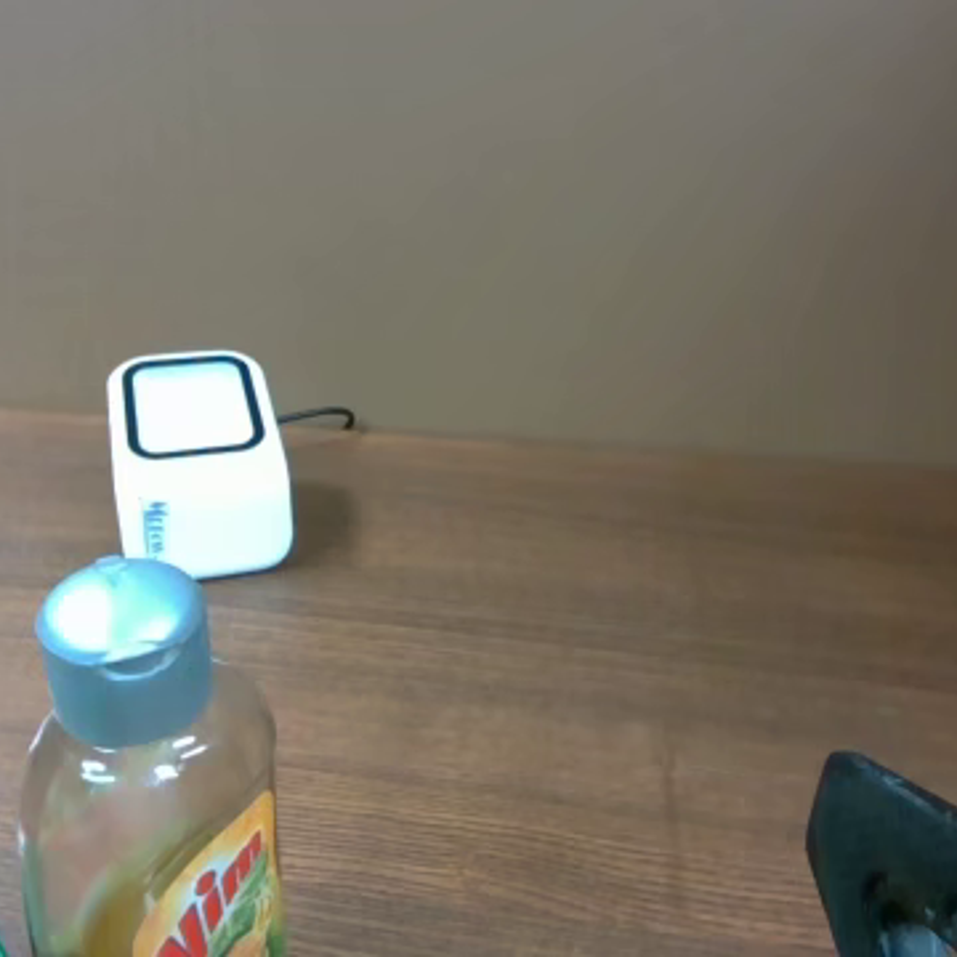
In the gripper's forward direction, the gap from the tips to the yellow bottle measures 50 mm.
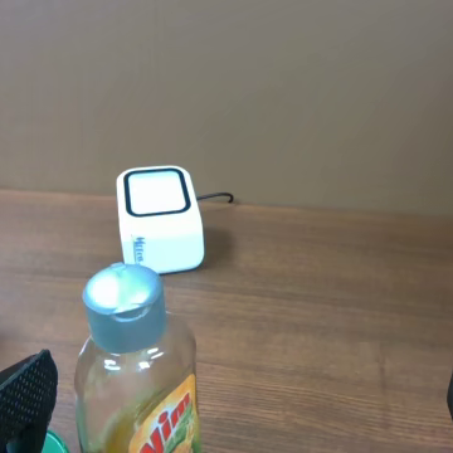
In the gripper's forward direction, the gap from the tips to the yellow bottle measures 51 mm.
